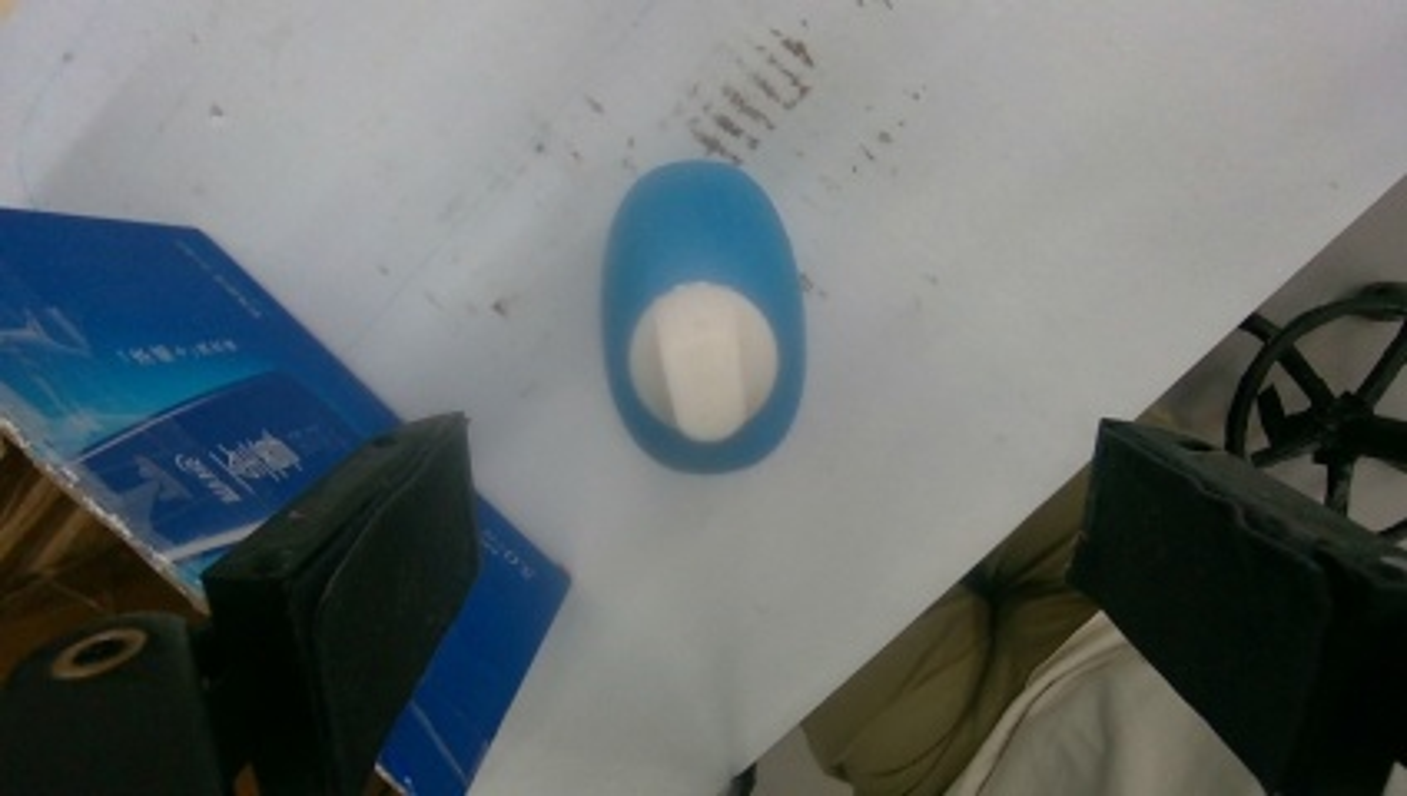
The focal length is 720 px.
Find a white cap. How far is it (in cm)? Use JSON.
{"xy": [701, 343], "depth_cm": 15.1}
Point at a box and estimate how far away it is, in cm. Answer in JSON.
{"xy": [184, 409], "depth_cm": 23.8}
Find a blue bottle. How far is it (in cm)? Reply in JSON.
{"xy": [701, 286], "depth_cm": 15.9}
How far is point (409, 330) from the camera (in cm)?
34.6
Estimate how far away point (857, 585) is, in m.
0.37
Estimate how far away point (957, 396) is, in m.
0.35
